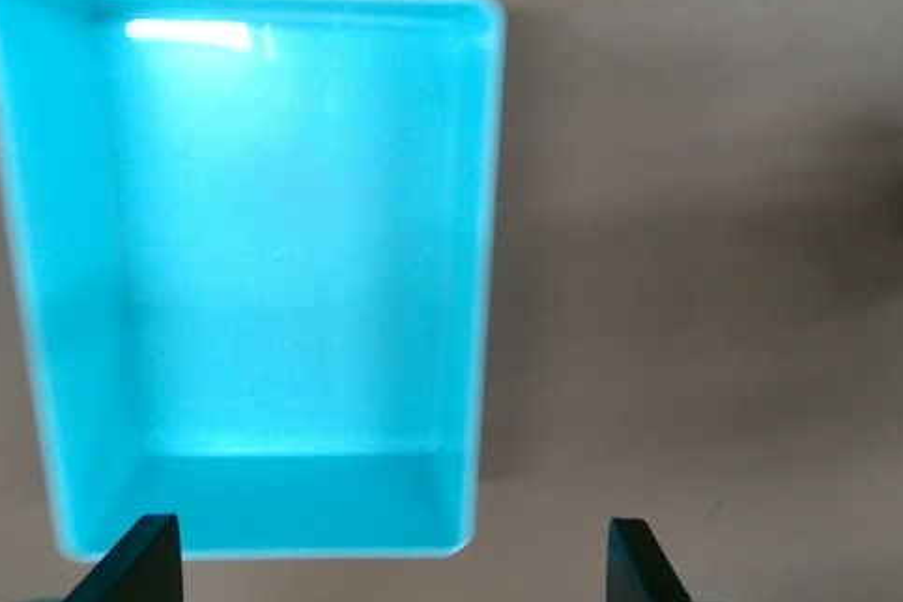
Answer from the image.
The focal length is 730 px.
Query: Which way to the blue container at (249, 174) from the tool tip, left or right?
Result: Left.
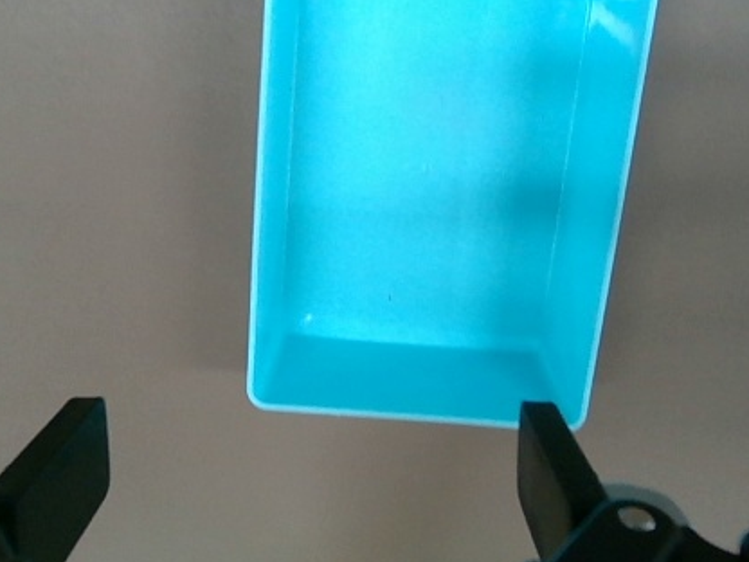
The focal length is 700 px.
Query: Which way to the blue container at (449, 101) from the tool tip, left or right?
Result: Right.
